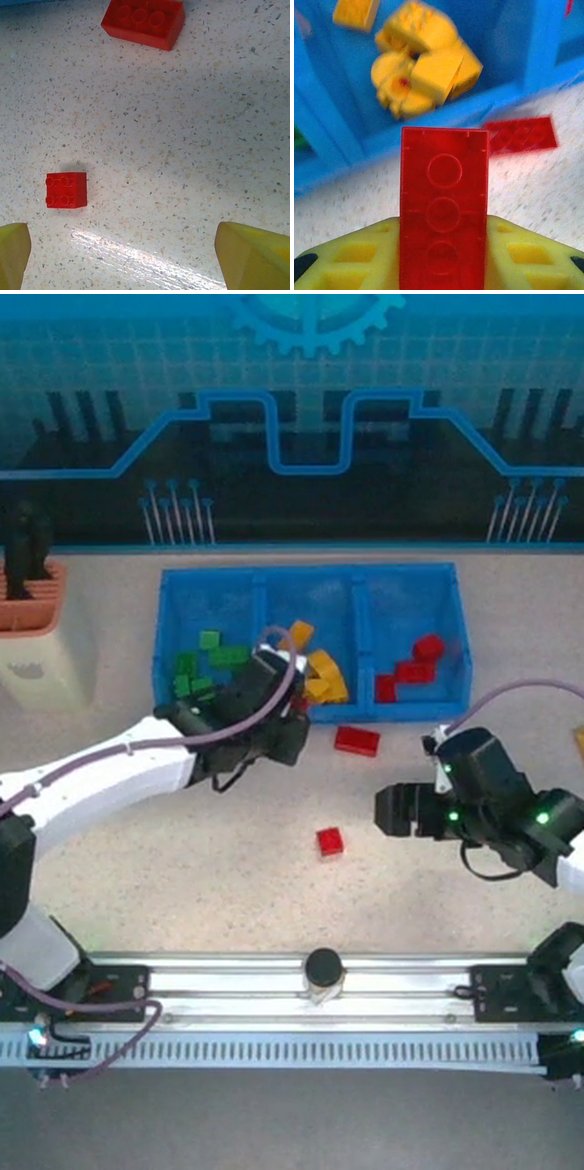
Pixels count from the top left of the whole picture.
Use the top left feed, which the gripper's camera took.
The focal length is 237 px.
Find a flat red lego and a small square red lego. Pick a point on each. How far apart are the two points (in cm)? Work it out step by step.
Flat red lego: pixel (144, 22), depth ≈ 19.2 cm
Small square red lego: pixel (67, 190), depth ≈ 20.7 cm
Difference across the image ≈ 15.4 cm
Depth difference = 20.7 - 19.2 = 1.5 cm
Distance = sqrt(difference across the image^2 + depth difference^2) = sqrt(15.4^2 + 1.5^2) = 15.5 cm
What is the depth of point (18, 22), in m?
0.28
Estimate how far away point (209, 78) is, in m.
0.19
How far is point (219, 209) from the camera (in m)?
0.17
